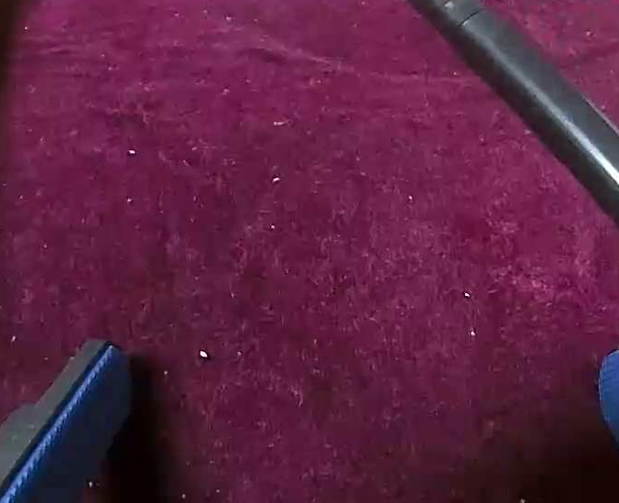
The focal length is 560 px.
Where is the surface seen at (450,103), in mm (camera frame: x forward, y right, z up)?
(149, 39, 41)

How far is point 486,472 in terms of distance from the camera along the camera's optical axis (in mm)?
104

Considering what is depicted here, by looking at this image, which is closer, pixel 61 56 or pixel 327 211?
pixel 327 211

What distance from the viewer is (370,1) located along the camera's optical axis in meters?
0.17

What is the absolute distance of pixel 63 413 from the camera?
0.09 meters

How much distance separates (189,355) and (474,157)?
8.6 centimetres

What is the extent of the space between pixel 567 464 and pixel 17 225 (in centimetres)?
14.6

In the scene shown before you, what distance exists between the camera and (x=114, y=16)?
17.9cm

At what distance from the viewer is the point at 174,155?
147mm

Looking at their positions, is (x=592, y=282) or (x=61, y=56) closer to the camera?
(x=592, y=282)

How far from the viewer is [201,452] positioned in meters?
0.11

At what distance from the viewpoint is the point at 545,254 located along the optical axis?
4.93 inches

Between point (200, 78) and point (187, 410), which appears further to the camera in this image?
point (200, 78)

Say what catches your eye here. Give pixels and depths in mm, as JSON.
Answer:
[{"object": "purple cloth", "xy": [286, 119], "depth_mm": 150}]

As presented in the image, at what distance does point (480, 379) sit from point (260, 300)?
5.1 centimetres

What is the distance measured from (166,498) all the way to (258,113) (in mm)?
101

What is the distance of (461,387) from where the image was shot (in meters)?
0.11

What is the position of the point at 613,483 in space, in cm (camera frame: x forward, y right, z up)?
(9.9, 6.2, -5.1)
